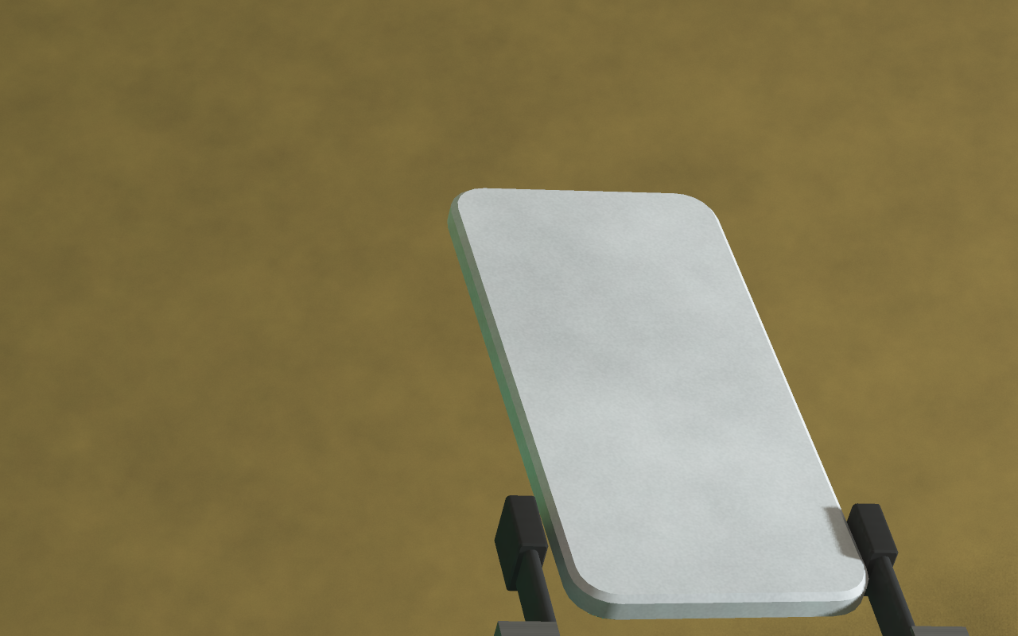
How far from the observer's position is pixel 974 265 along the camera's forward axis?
2141mm

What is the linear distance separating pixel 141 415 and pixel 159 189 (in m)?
0.197

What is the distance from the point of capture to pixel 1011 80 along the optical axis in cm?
224.6

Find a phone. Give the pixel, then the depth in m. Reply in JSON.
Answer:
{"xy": [651, 409], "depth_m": 0.753}

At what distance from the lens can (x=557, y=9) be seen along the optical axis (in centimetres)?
229.7

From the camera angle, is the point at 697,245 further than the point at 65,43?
No

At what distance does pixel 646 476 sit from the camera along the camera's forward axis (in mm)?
734

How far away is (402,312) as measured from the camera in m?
2.125

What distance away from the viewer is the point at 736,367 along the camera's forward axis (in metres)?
0.773

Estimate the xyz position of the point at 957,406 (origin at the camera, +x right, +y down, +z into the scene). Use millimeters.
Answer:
(297, 59, 2068)

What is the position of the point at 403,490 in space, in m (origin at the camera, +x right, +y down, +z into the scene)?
(-0.069, 0.112, 2.034)

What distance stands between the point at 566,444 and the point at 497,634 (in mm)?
70

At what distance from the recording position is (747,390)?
0.766 metres

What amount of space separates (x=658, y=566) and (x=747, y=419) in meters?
0.062

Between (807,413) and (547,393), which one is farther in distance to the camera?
(807,413)

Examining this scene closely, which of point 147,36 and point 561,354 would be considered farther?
point 147,36

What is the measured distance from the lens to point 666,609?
0.705 m
